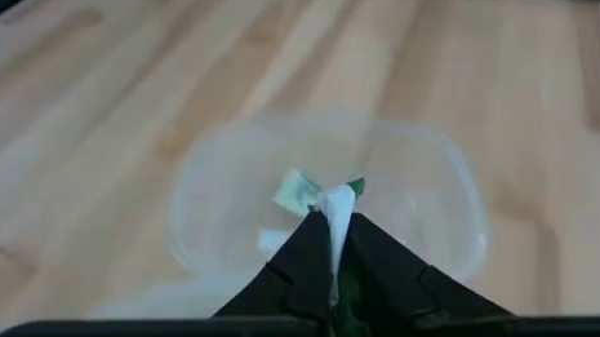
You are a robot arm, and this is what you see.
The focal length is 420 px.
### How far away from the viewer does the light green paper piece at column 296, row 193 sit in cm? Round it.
26cm

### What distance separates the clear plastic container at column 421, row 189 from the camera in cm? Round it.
26cm

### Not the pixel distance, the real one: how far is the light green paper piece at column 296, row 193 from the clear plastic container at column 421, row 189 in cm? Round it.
8cm

